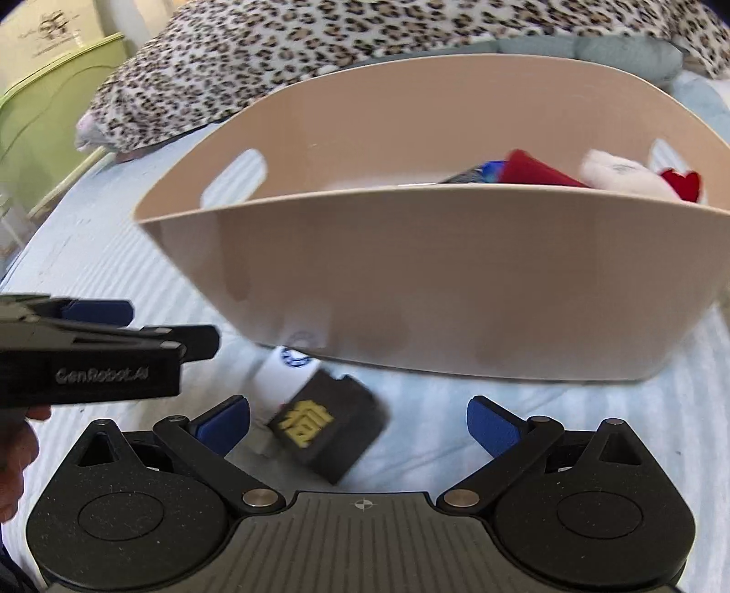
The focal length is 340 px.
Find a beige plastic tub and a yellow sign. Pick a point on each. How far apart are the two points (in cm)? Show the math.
Beige plastic tub: pixel (434, 283), depth ≈ 10.6 cm
Yellow sign: pixel (305, 422), depth ≈ 14.2 cm
Offset across the image ≈ 7.3 cm
Depth offset = 14.2 − 10.6 = 3.6 cm
Distance = √(offset across the image² + depth offset²) = √(7.3² + 3.6²) = 8.1 cm
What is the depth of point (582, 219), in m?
0.068
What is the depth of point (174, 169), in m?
0.174
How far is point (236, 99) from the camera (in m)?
0.521
